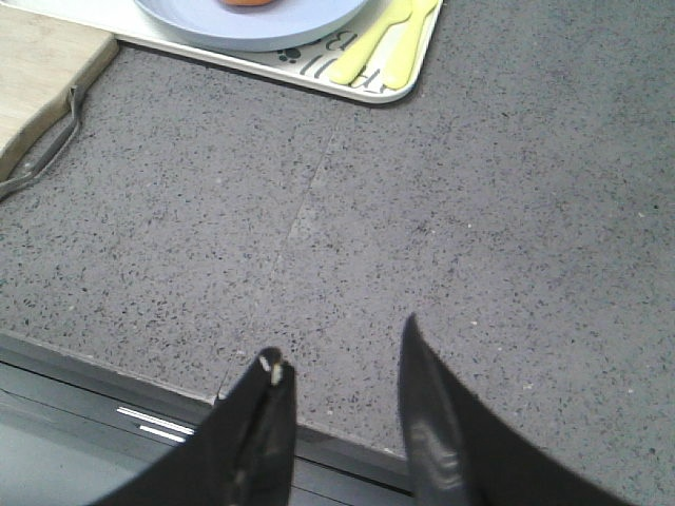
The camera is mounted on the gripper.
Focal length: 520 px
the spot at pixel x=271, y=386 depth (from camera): 9.3 cm
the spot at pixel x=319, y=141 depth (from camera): 38.6 cm
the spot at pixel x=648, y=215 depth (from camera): 36.3 cm
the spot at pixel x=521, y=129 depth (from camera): 40.4 cm
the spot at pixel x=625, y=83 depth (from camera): 43.7 cm
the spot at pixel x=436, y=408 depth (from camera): 8.4 cm
